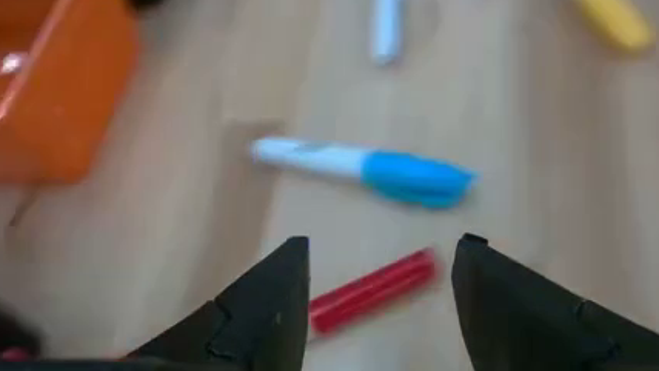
estimated depth of the point at (282, 25)	24.7 centimeters
the point at (633, 285) depth estimate	14.8 centimeters
range the point at (385, 14) to the point at (282, 25)	5.6 centimeters
distance from the point at (633, 285) to the point at (204, 23)	22.8 centimeters
the point at (632, 273) range from camera	15.0 centimeters
depth of the point at (204, 23)	26.4 centimeters
estimated 3D distance, the point at (632, 273) to the point at (51, 202)	23.7 centimeters
